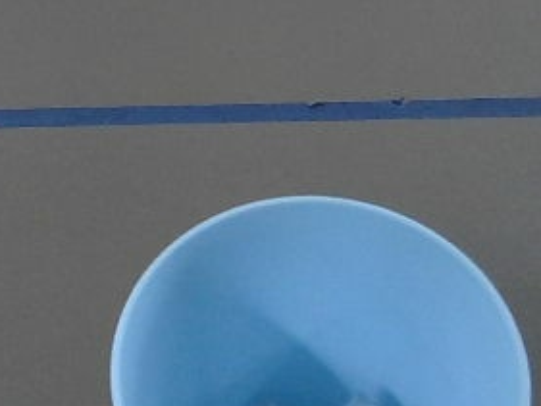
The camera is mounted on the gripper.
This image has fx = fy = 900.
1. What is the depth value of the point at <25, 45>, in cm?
35.1 cm
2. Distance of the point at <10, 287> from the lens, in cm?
27.8 cm
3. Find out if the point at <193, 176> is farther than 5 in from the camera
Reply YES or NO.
YES
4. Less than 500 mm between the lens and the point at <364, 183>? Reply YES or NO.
YES
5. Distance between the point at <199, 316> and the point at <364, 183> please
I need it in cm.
12.1 cm
